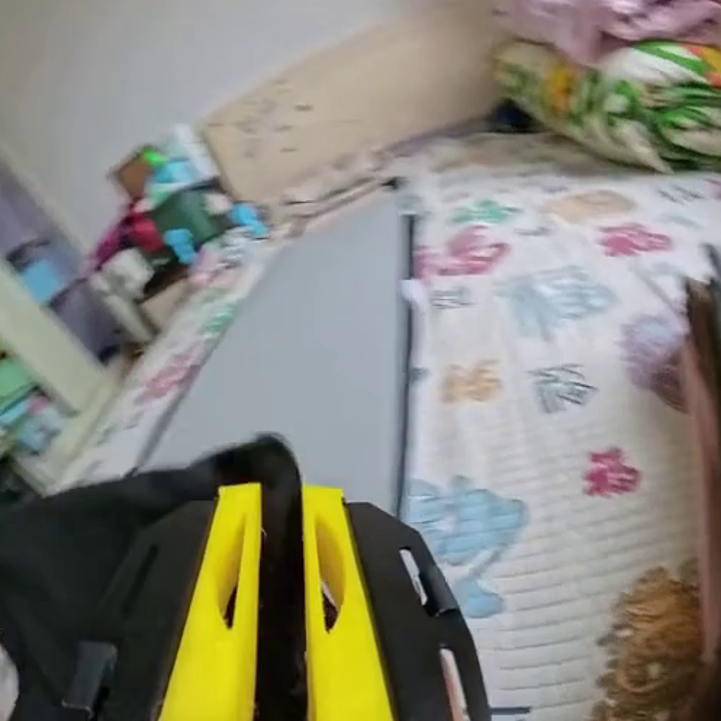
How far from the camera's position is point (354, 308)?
2.909 ft

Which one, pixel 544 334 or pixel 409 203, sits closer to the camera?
pixel 544 334

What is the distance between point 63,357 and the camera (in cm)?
286.0

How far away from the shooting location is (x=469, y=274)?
0.83m

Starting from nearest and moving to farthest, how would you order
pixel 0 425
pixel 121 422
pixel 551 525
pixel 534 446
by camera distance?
pixel 551 525, pixel 534 446, pixel 121 422, pixel 0 425

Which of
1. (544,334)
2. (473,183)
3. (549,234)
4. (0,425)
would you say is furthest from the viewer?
(0,425)

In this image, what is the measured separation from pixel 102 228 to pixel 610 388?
3.59 meters

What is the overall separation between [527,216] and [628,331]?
54.6 cm

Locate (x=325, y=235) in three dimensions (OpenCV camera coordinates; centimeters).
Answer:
(-11.4, -46.3, 152.8)

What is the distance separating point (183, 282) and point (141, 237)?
53.4 cm

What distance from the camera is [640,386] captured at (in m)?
0.46

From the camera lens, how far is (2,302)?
245.3 cm

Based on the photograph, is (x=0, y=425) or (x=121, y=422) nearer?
(x=121, y=422)

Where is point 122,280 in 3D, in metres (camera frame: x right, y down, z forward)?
(-1.584, -0.648, 2.573)

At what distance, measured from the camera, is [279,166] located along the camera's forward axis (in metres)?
2.55

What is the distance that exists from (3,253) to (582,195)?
394.3cm

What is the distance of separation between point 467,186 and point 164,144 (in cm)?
220.5

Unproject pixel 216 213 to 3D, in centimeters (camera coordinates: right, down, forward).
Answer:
(-86.5, -98.6, 254.3)

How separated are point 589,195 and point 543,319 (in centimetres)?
61.6

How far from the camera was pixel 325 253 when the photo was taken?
1.33 meters

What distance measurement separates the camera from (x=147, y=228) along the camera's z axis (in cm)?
247.5

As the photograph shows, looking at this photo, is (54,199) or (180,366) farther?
(54,199)

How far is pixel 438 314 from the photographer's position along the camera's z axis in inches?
29.48
